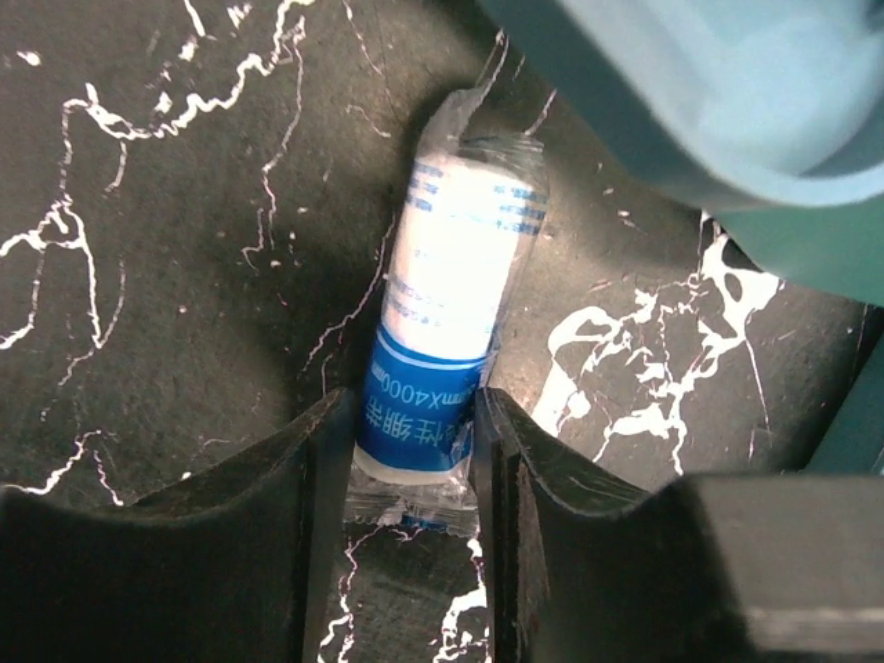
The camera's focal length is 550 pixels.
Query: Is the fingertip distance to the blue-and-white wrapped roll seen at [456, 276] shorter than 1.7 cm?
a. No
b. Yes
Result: a. No
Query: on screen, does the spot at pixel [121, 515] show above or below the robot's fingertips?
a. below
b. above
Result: a. below
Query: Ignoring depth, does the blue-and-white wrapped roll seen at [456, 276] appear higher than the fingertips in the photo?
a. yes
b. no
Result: a. yes
